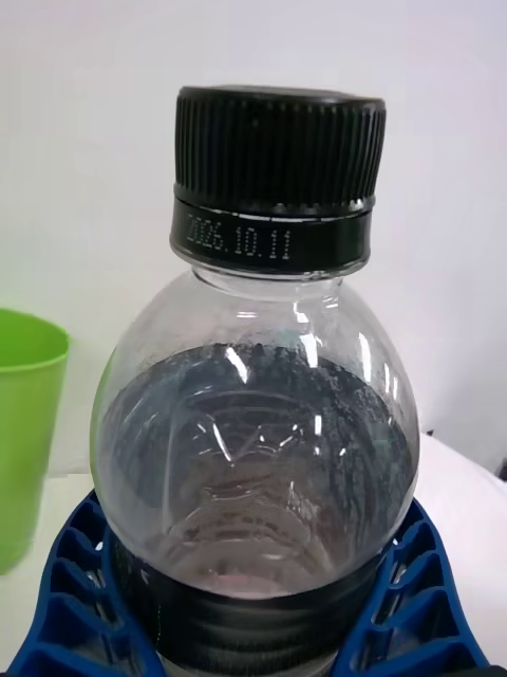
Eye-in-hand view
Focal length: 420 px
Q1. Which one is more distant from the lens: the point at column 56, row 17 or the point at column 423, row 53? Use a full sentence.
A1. Given the point at column 56, row 17 and the point at column 423, row 53, the farther one from the lens is the point at column 423, row 53.

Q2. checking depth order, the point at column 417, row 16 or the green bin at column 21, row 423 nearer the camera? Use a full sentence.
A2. Of the point at column 417, row 16 and the green bin at column 21, row 423, nearest the camera position is the green bin at column 21, row 423.

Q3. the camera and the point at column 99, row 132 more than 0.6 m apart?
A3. No

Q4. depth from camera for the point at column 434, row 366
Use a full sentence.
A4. The range from the camera to the point at column 434, row 366 is 0.953 m.

